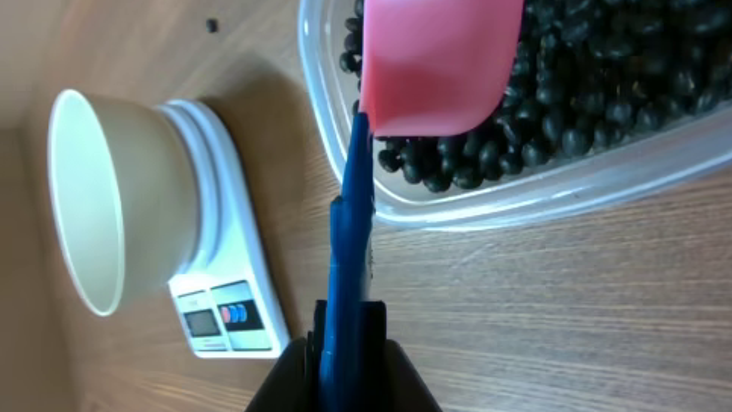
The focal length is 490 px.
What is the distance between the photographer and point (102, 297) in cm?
38.0

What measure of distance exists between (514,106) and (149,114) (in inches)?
10.55

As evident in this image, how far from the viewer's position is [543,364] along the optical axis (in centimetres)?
22.8

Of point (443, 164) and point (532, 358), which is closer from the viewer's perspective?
point (443, 164)

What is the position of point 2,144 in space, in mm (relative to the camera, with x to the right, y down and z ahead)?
(-749, -126, 967)

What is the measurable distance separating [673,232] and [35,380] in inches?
44.45

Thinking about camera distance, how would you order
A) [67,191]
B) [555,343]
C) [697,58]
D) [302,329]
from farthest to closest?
1. [67,191]
2. [302,329]
3. [555,343]
4. [697,58]

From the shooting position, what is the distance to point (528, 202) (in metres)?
0.145

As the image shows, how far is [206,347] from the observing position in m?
0.439

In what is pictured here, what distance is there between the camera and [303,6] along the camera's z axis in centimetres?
18.8

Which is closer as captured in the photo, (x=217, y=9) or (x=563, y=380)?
(x=563, y=380)

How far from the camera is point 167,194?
32.4cm

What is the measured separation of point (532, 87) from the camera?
0.565ft

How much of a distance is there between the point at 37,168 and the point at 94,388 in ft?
1.394

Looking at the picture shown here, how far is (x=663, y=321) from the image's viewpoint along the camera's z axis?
0.190m

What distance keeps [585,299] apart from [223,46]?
307 millimetres

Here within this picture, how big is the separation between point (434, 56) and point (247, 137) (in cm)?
27.6

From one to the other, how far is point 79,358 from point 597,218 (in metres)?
0.966

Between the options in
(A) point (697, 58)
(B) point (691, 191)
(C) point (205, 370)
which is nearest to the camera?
(A) point (697, 58)

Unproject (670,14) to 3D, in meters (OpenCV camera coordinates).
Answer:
(0.090, -0.057, 0.145)

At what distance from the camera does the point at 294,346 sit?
8.6cm

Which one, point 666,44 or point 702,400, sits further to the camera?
point 702,400

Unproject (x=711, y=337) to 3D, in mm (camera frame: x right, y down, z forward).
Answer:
(122, 46, 179)
